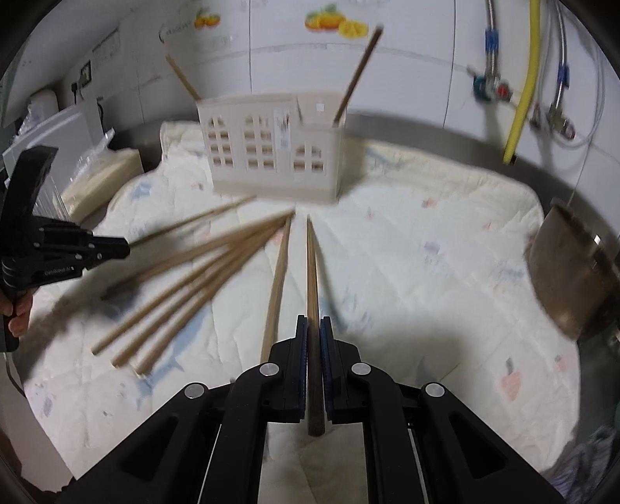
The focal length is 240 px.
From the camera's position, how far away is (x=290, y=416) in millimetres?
62

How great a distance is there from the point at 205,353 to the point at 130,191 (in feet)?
1.209

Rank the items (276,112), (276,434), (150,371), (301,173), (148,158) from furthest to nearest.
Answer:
(148,158) → (301,173) → (276,112) → (150,371) → (276,434)

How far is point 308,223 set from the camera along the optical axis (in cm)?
27.4

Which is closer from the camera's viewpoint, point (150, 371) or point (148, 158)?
point (150, 371)

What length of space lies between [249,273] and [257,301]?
0.034m

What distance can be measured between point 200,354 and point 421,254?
23.3 centimetres

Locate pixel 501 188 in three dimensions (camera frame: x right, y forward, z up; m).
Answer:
(0.310, 0.290, 0.108)

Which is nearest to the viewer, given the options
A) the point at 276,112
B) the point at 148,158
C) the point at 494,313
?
the point at 494,313

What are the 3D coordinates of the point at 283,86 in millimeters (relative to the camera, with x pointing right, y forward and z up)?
(-45, 338, 282)

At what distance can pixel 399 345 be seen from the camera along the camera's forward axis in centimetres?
16.4

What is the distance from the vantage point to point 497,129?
0.870ft

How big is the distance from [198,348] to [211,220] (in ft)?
0.577

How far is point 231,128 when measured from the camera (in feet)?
0.862

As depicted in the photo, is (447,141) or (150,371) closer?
(150,371)

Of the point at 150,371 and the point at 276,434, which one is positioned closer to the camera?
the point at 276,434

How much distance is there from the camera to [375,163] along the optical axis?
345mm

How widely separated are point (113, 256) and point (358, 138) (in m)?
0.362

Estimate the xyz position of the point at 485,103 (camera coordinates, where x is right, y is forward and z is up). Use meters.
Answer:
(0.275, 0.247, 0.238)

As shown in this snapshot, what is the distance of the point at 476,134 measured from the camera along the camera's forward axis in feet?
0.946

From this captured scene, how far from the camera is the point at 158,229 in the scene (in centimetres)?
27.5

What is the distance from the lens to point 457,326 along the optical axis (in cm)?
17.2

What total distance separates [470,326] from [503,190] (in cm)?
26.8
